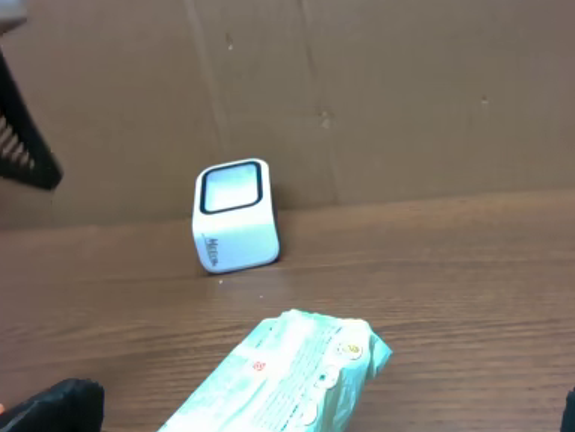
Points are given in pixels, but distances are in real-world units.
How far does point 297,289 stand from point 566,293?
0.245 meters

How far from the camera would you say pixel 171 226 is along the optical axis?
724 millimetres

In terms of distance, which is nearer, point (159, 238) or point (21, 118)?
point (21, 118)

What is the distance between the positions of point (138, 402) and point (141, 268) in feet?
0.812

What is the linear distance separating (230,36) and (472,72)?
0.293m

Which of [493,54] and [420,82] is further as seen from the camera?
[420,82]

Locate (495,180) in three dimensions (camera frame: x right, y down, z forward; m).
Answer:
(0.258, -0.045, 0.582)

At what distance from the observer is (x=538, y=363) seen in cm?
32.3

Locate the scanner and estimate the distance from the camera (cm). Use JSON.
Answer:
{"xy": [233, 217], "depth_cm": 53.3}

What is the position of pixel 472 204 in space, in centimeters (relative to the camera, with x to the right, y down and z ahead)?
(22.5, -1.5, 57.1)

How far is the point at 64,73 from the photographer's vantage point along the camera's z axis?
702 mm

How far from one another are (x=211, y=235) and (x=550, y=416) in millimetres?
364

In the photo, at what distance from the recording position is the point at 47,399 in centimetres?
8.4

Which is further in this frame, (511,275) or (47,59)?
(47,59)

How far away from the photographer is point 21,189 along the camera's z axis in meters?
0.825

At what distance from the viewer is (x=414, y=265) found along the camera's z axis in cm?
47.7

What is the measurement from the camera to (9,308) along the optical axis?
59.2cm

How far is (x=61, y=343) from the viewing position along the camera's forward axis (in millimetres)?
495
